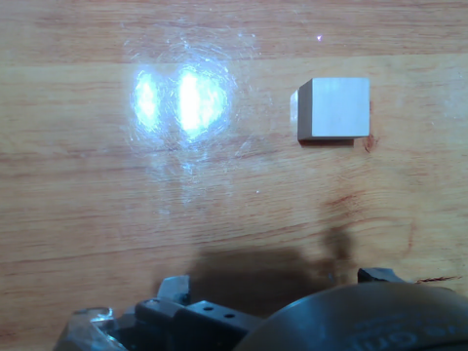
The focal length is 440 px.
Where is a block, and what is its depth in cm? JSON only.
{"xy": [334, 97], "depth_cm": 37.6}
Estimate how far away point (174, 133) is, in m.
0.426
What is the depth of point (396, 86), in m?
0.425
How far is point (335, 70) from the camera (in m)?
0.425
